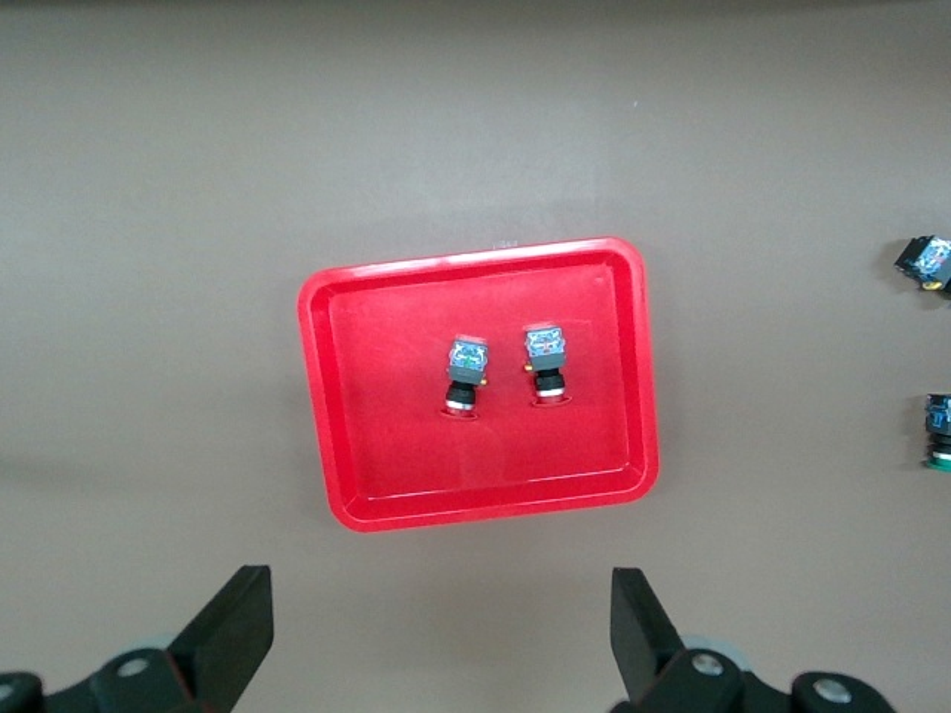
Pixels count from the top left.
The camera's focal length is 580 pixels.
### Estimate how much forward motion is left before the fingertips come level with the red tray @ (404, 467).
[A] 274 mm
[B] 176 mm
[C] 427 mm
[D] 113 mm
C

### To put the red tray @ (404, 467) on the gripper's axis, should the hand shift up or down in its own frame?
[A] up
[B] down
B

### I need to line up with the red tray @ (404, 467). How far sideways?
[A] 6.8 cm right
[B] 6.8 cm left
B

